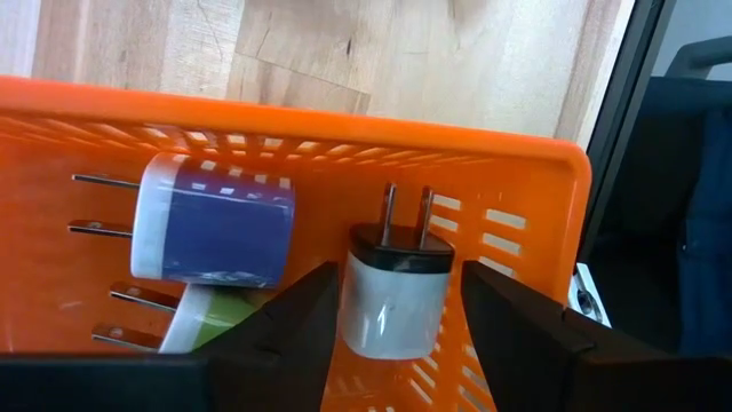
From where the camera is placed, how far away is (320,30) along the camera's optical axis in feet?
0.368

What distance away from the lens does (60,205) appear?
100 mm

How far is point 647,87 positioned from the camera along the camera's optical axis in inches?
6.14

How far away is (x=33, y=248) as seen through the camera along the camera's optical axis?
100 millimetres

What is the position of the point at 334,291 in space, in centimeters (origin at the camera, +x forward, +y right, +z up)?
(9.0, -0.8, -2.0)

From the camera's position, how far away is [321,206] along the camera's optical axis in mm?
116

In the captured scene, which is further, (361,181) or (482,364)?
(361,181)

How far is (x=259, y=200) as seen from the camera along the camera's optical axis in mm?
81

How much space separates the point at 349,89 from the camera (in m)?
0.118

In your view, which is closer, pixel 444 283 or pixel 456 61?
pixel 444 283

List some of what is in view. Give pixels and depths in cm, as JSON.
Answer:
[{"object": "orange ribbed plastic tray", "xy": [520, 206], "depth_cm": 8.7}, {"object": "pale wooden tabletop", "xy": [399, 57], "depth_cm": 12.1}, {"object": "navy-and-white plug adapter", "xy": [212, 223], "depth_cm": 7.8}, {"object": "dark frame rail", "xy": [629, 79], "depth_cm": 15.3}]

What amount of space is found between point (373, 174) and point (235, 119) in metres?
0.066

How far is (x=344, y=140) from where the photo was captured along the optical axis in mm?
59

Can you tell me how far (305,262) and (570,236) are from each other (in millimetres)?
76

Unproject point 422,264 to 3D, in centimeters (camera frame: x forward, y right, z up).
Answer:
(9.4, 1.3, -1.4)

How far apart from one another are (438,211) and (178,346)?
78mm

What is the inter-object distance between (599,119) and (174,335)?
0.550 ft

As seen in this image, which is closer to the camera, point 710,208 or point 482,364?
point 482,364
